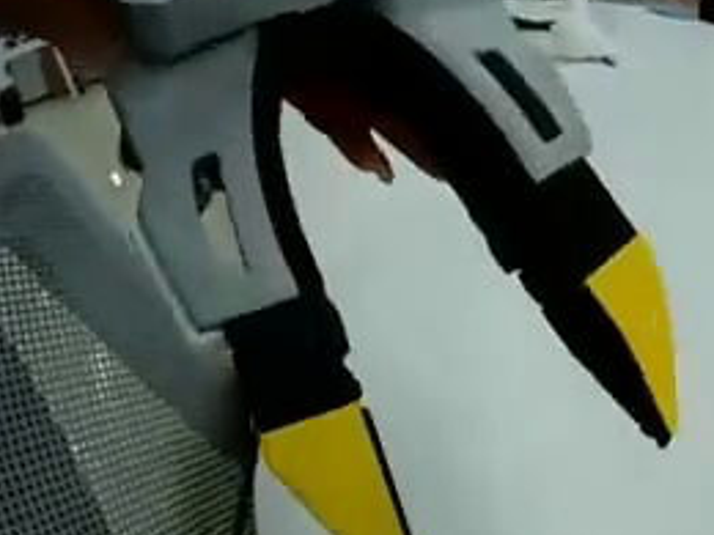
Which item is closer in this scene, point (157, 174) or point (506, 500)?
point (157, 174)

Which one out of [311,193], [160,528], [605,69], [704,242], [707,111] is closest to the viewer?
[160,528]

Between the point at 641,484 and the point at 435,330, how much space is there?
5.10 inches

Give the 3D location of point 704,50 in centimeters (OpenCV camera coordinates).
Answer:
(66.1, -46.7, 95.4)

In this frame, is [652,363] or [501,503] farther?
[501,503]

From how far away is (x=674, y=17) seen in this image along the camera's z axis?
4.437 ft

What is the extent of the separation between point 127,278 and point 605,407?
21.5 cm

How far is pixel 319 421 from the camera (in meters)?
0.111

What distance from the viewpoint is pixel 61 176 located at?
0.211 metres

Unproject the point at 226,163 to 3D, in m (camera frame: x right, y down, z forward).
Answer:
(-0.027, -0.022, 0.116)

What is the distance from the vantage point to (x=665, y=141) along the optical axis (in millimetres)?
501

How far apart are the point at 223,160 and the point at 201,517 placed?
0.153 m

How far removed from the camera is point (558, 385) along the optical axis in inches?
9.75

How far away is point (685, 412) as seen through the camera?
0.222 metres

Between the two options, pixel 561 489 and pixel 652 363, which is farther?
pixel 561 489

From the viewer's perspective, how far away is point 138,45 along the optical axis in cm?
11.1

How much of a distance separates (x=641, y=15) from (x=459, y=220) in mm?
1368

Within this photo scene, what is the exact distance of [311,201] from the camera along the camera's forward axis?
0.429 metres

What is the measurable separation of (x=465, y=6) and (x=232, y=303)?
85 mm

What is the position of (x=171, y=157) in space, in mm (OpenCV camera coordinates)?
(-39, -23, 116)

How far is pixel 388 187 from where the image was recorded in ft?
1.435

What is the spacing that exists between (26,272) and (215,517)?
0.399ft

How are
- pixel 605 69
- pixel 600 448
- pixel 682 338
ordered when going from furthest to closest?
1. pixel 605 69
2. pixel 682 338
3. pixel 600 448
